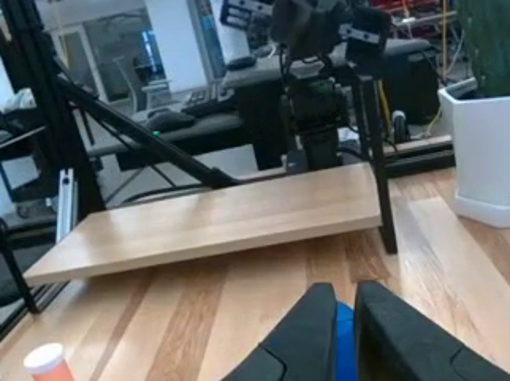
jaws left of the small bottle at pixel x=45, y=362?
no
Quick question: up or down in the image to get the gripper closer to the small bottle?
down
